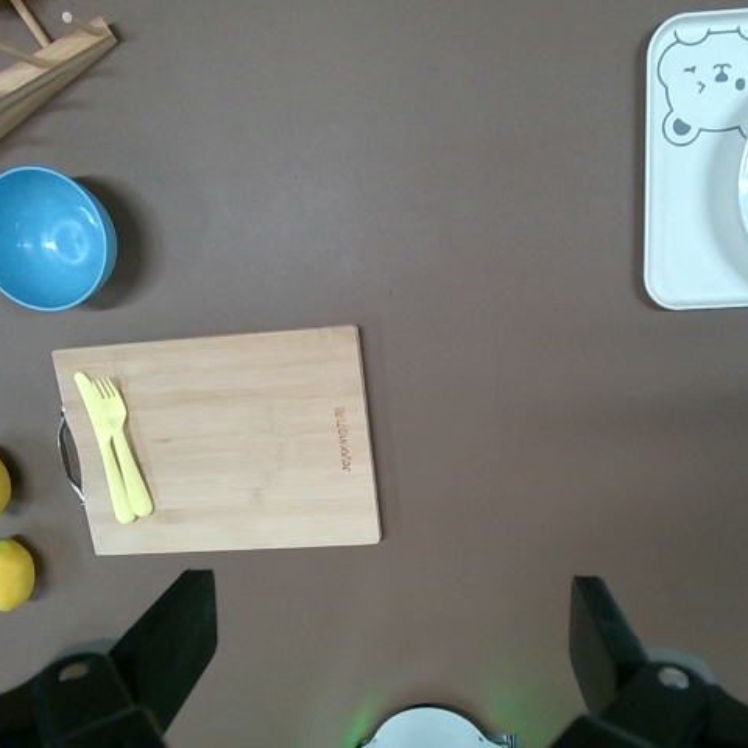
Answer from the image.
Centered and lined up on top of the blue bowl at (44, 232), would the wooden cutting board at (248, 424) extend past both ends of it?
yes

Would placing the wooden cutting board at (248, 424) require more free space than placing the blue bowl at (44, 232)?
yes

